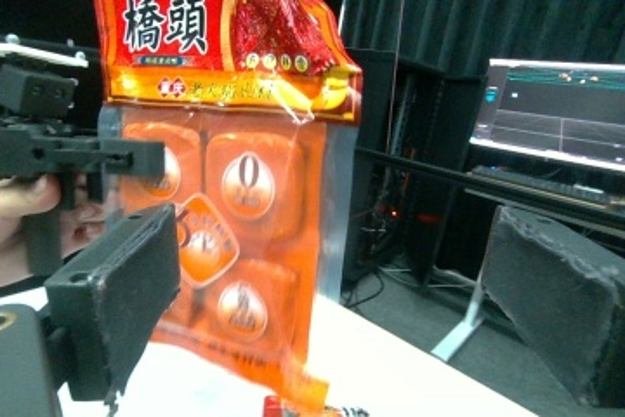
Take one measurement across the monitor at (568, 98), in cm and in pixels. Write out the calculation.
Physical span ≈ 35.7 cm
Edge pixels: (565, 162), (570, 63)
Apparent span = √((570 − 565)² + (162 − 63)²) = 99 px
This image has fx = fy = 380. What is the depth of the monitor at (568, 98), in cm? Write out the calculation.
Depth = focal length × physical span / apparent span = 380 × 35.7 / 99 = 137.0 cm
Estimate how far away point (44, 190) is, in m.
0.245
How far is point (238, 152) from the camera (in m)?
0.220
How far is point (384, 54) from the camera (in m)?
1.567
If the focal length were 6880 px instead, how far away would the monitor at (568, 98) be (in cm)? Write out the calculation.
Depth = focal length × physical span / apparent span = 6880 × 35.7 / 99 = 2481.0 cm
